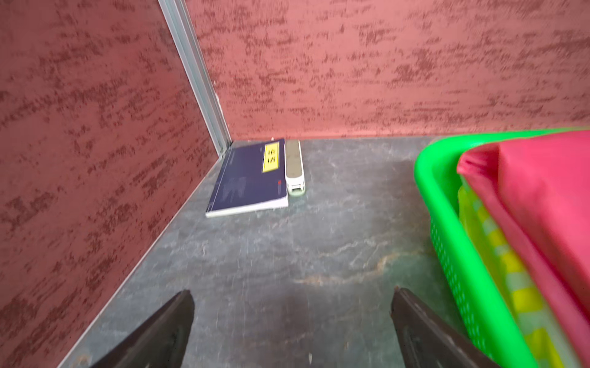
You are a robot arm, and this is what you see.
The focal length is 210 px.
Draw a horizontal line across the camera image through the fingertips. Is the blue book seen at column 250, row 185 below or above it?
above
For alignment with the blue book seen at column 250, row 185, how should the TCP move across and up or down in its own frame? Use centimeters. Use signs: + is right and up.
-7.2, -7.7
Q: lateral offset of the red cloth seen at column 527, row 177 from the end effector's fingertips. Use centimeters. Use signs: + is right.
17.0
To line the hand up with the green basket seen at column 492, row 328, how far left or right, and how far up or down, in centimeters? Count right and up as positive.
9.8, -1.8
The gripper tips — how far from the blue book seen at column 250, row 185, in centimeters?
27.3
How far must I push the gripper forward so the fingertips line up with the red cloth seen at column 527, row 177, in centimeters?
7.2
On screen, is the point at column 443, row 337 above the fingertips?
no
